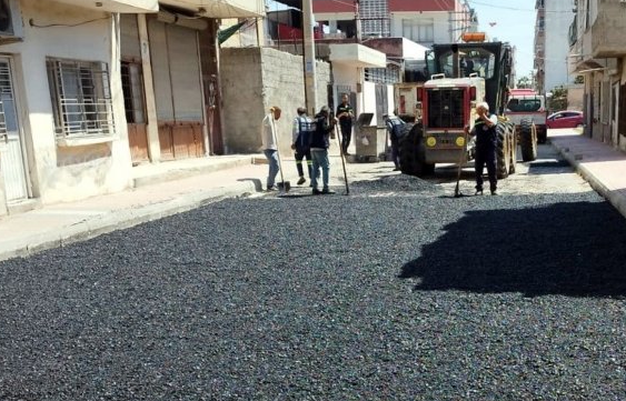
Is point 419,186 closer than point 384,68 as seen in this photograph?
Yes

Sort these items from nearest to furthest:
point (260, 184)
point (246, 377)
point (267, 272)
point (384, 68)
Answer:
point (246, 377) → point (267, 272) → point (260, 184) → point (384, 68)

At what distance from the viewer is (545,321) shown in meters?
4.91

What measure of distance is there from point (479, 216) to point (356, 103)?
22.0 metres

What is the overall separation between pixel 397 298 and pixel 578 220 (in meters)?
4.55

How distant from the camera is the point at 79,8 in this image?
1219 cm

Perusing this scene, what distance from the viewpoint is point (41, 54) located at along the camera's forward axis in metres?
11.3

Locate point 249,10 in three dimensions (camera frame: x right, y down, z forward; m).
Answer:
(-1.69, -5.15, 18.45)

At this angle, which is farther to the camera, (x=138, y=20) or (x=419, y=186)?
(x=138, y=20)

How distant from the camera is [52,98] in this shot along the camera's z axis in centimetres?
1179

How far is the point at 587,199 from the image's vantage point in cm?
1131

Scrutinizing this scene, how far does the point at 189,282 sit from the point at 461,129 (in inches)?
371

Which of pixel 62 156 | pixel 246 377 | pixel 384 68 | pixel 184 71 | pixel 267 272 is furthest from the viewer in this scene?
pixel 384 68

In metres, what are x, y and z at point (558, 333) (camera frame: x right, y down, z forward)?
(1.75, 0.95, 4.63)

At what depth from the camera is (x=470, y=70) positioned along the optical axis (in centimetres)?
1714

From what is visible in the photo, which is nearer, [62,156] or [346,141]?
[62,156]

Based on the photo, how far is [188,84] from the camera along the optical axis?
18639 mm

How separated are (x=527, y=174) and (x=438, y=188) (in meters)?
3.55

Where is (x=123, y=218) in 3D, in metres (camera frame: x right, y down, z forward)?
(-2.78, 0.27, 10.14)

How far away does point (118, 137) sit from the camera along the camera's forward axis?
43.0 feet

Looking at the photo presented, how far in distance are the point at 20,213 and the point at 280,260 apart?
5.22 m

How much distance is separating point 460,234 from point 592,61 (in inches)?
685

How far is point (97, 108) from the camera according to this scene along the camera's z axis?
12.9 metres
